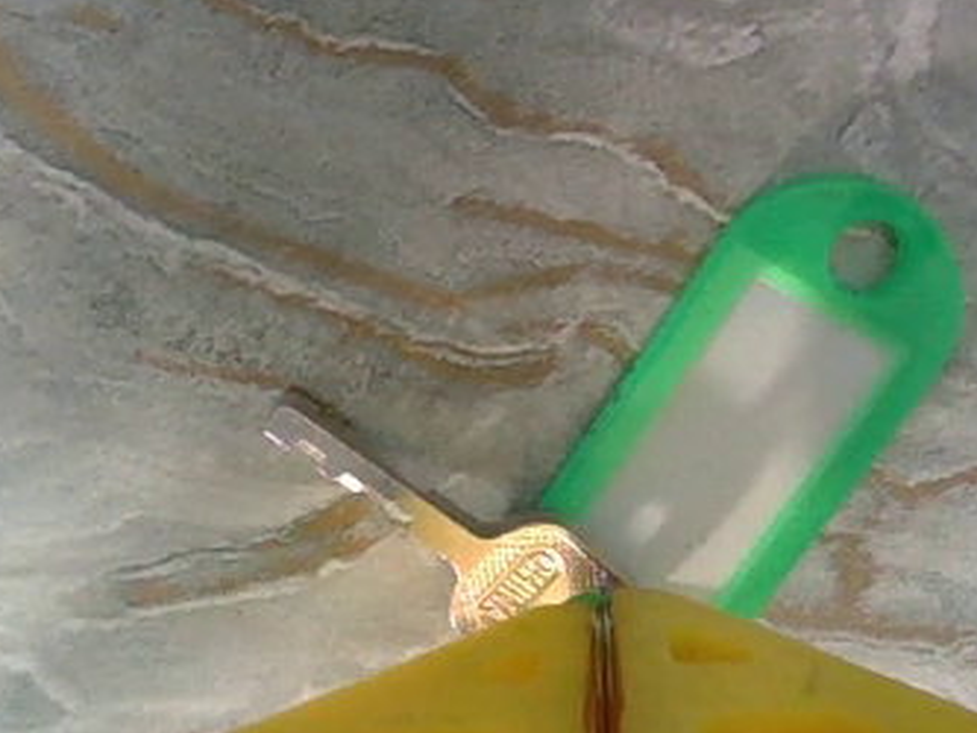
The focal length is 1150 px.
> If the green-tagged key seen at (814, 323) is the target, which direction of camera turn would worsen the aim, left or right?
left
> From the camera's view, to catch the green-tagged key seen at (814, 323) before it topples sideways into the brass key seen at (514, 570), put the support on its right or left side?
left
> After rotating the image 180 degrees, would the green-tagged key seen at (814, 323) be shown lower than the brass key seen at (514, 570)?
yes
